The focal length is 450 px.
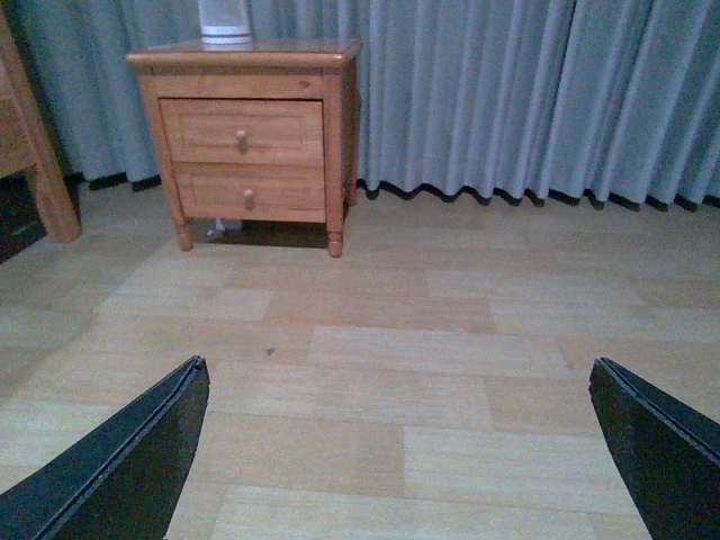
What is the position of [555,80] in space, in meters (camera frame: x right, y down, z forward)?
(0.508, -0.509, 1.159)

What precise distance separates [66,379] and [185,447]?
0.928 meters

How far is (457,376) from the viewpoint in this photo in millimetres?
859

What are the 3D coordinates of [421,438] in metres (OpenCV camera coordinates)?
(0.100, 0.268, 0.736)

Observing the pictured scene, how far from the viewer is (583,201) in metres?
1.496

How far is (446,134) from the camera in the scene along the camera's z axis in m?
1.275

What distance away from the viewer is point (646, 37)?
1068mm

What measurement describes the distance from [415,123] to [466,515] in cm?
99.3

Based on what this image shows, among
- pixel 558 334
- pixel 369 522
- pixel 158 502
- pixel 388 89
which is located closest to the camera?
pixel 158 502

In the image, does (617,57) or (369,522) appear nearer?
(369,522)

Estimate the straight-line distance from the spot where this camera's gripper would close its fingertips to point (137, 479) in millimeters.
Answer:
53

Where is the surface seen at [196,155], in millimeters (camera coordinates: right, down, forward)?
(-379, -276, 1032)

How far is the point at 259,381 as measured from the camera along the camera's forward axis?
0.841 metres

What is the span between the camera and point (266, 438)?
2.405ft

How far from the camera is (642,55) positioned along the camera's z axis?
1.086 m

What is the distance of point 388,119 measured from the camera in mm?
1254

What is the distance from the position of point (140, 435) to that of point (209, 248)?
1270mm

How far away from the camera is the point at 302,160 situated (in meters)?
1.014

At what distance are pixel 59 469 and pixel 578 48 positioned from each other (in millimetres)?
1302

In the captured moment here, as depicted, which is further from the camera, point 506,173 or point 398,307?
point 506,173

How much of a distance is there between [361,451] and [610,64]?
107.3 centimetres

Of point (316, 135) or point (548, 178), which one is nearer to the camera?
point (316, 135)

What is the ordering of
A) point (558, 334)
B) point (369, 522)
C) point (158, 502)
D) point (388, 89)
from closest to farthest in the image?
point (158, 502) < point (369, 522) < point (558, 334) < point (388, 89)

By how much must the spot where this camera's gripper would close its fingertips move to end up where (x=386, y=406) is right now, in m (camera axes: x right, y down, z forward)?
(0.038, 0.210, 0.692)

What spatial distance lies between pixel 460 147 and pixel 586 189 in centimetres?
45.7

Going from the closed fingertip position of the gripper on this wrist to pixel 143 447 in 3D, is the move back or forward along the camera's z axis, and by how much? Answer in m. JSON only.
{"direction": "back", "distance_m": 0.025}

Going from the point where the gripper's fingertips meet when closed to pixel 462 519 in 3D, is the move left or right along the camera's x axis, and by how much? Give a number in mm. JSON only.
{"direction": "right", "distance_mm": 134}
